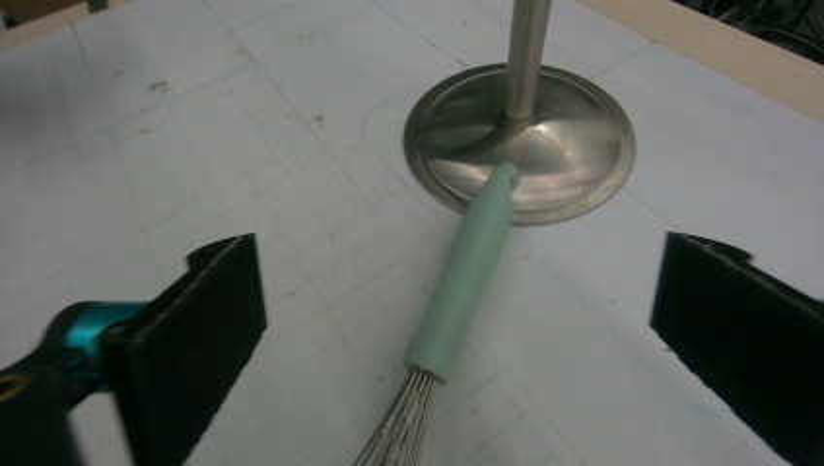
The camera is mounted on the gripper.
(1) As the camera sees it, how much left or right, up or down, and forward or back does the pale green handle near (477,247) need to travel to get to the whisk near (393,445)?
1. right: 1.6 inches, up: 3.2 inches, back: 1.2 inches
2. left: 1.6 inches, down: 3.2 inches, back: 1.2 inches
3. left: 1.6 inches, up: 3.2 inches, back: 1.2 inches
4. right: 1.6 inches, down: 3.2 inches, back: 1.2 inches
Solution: 2. left: 1.6 inches, down: 3.2 inches, back: 1.2 inches
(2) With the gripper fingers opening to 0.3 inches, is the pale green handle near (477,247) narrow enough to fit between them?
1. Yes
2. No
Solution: 2. No
